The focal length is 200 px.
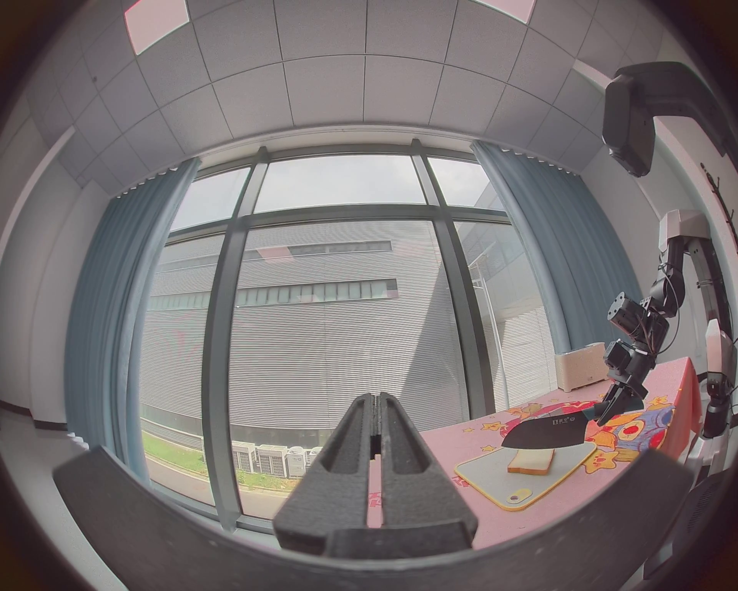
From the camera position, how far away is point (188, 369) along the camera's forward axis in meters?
0.89

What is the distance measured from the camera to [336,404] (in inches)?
37.05

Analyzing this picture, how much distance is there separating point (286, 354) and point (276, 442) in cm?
47.8

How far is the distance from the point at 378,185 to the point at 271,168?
39.28 inches

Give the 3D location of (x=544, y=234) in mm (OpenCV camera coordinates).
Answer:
(1213, -431, 1088)

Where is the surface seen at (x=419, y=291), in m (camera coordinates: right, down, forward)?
(0.296, -0.026, 1.158)

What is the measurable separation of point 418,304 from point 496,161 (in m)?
1.50

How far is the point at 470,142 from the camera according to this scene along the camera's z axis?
5.084 feet

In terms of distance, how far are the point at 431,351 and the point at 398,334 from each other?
0.21 meters

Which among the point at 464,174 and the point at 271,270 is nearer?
the point at 271,270

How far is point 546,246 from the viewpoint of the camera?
1.09 metres

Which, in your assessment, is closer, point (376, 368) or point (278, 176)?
point (376, 368)

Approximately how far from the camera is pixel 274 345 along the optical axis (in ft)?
3.32

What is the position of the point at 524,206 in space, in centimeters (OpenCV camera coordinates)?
(119.0, -68.7, 122.0)

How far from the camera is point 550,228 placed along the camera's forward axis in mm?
1128

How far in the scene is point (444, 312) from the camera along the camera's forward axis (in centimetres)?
112.7

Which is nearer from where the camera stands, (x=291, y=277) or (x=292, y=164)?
(x=291, y=277)

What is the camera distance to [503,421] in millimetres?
509

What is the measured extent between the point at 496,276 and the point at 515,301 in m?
0.21

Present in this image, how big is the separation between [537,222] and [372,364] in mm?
1502

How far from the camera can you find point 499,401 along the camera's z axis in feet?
3.08
